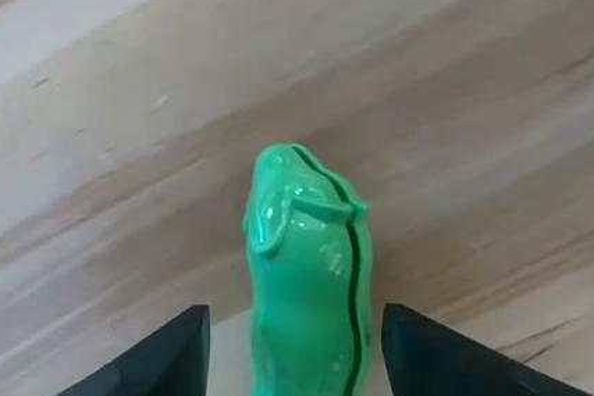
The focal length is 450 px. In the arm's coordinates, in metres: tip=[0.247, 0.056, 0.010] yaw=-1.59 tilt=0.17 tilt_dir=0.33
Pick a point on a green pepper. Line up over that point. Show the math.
Green pepper: at (302, 314)
Spot straight below the gripper: (300, 323)
Offset right in the image ≈ 0.000 m
Offset up in the image ≈ 0.003 m
Image right, in the arm's axes = (cos(yaw), sin(yaw)) = (cos(-1.59), sin(-1.59)) = (-0.019, -1.000)
Image up, in the arm's axes = (-sin(yaw), cos(yaw)) = (1.000, -0.019)
Move = offset right * image right + offset up * image up = 0.000 * (-0.019, -1.000) + 0.003 * (1.000, -0.019) = (0.003, 0.000) m
Target = tip + move = (0.247, 0.056) + (0.003, 0.000) = (0.250, 0.056) m
Length of the move = sqrt(0.003^2 + 0.000^2) = 0.003 m
Lined up before the move (within 0.02 m)? 0.003 < 0.02, so yes
